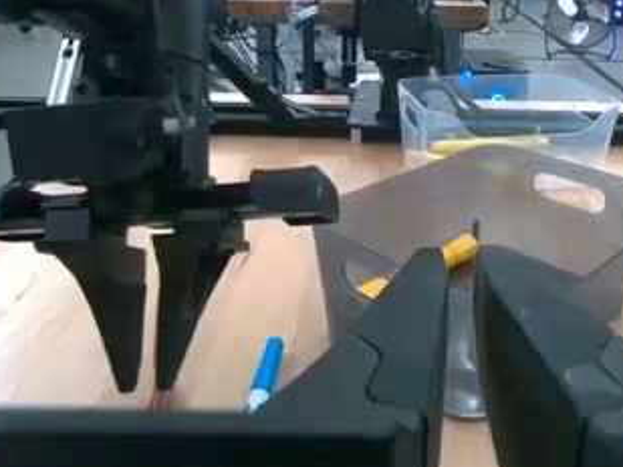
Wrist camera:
The distance between the lens and the spot at (29, 349) is 16.3 in.
For the spot at (303, 288) versus the spot at (214, 256), the deeper object is the spot at (303, 288).
The spot at (33, 260) is farther from the camera than the spot at (539, 369) by 17.5 in.
Between the spot at (73, 135) and the spot at (575, 453), the one lying at greater depth is the spot at (73, 135).
